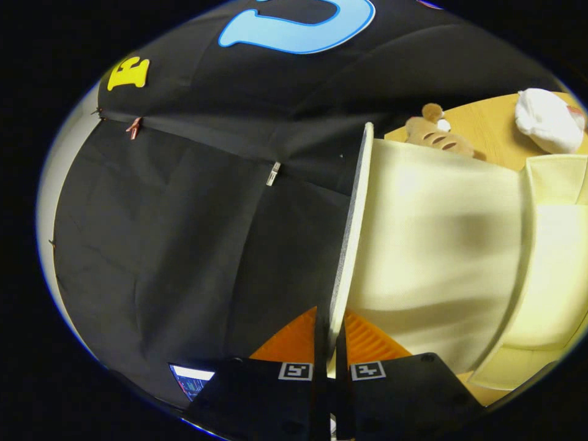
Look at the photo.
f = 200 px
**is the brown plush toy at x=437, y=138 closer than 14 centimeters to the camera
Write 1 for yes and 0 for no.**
0

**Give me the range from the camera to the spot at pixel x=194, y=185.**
67.8 centimeters

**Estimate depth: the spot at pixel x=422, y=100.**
38.1 centimeters

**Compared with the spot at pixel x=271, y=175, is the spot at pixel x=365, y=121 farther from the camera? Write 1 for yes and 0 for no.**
0

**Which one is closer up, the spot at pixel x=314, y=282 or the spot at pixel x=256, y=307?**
the spot at pixel x=256, y=307

